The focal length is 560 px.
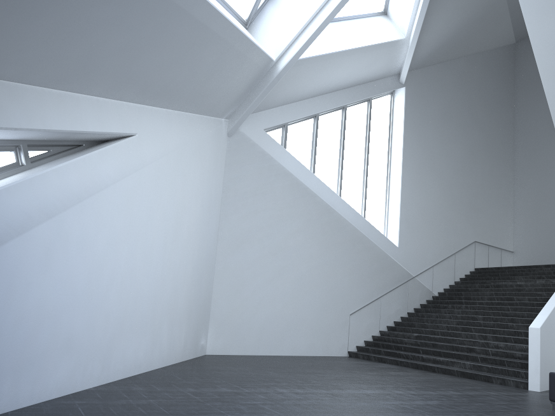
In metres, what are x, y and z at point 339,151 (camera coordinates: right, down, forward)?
(2.04, -1.85, 18.58)

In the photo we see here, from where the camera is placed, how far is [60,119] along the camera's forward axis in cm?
659

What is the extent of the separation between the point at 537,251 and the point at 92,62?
72.4ft

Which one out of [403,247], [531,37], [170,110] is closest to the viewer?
[170,110]

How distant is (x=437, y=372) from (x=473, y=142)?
1261cm

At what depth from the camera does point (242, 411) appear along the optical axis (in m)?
6.37

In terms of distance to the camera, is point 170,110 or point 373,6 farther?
point 373,6

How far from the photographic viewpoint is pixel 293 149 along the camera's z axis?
56.6ft

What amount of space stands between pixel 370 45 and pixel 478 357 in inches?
355

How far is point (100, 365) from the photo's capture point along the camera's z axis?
754cm

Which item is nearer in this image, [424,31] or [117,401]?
[117,401]

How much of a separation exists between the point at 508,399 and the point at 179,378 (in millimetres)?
5496

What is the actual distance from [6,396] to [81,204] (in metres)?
2.28

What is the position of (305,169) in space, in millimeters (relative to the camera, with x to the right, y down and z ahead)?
(836, -1133, 16644)

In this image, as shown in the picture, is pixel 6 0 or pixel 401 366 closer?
pixel 6 0

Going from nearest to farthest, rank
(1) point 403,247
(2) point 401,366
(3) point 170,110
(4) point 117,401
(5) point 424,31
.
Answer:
(4) point 117,401 < (3) point 170,110 < (2) point 401,366 < (5) point 424,31 < (1) point 403,247

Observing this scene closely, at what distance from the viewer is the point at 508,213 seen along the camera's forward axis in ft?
82.3

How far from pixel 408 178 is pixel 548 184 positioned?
7899 millimetres

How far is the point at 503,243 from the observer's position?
2451 centimetres

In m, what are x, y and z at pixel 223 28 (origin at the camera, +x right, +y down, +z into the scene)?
(-0.86, -2.85, 9.05)

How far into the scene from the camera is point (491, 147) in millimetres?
24457

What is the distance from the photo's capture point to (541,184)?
24307mm

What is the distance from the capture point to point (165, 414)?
5.89m
